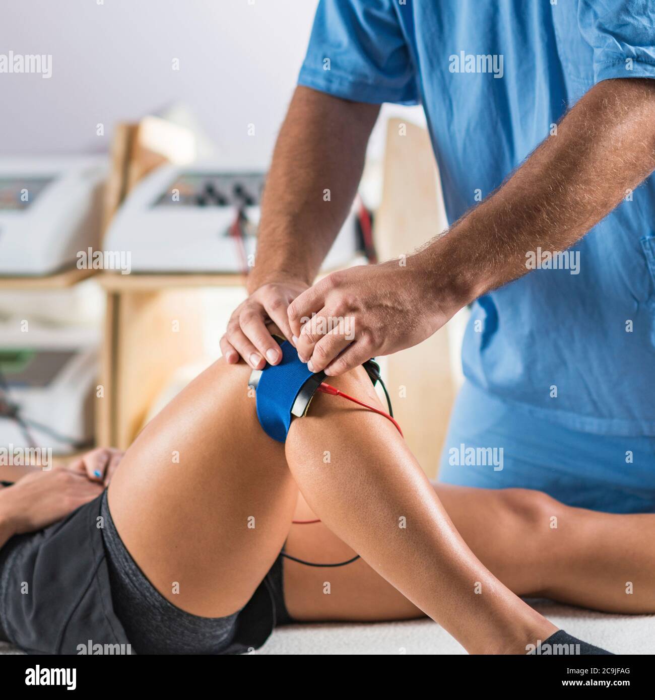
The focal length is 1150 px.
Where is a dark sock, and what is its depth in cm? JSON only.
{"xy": [567, 641], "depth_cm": 124.2}
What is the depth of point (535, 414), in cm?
165.3
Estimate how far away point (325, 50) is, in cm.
167.5
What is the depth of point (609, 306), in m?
1.557
